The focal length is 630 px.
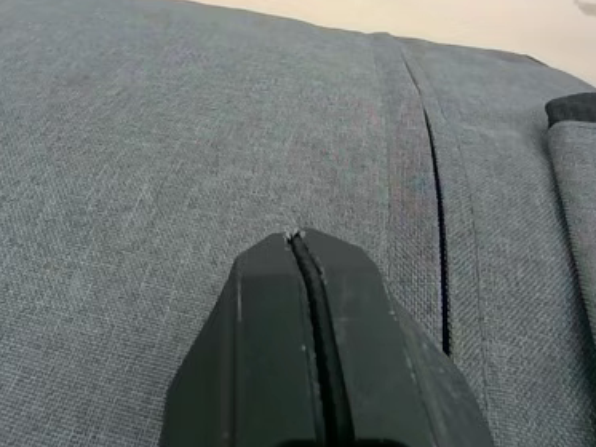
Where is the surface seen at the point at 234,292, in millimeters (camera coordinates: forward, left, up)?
(73, 7, -8)

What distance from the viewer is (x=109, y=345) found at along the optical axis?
9.7 centimetres

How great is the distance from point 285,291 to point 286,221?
57 mm

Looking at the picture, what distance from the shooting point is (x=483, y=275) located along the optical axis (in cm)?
12.4

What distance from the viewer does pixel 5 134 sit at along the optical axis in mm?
143

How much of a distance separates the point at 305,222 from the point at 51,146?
0.202 feet

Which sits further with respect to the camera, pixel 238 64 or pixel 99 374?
pixel 238 64

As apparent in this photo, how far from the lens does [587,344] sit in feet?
0.373

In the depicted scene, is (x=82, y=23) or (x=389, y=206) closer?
(x=389, y=206)

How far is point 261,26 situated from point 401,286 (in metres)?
0.150

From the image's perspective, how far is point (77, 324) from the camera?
99 millimetres

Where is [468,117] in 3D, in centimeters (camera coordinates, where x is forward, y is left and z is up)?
(19.0, -5.1, 3.2)

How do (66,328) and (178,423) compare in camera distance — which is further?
(66,328)

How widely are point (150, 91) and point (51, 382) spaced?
0.326 ft

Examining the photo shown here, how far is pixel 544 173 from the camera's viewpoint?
162 millimetres

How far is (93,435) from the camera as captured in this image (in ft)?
0.286

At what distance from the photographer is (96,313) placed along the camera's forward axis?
0.334 ft

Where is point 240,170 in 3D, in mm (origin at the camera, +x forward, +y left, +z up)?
(141, 13, 12)

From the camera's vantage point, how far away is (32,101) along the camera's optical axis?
0.158 metres

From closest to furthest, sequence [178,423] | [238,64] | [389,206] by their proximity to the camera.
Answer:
1. [178,423]
2. [389,206]
3. [238,64]

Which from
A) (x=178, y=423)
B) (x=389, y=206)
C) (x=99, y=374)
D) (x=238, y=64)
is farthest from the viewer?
(x=238, y=64)

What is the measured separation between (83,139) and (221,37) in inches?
3.50

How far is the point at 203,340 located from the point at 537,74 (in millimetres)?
198
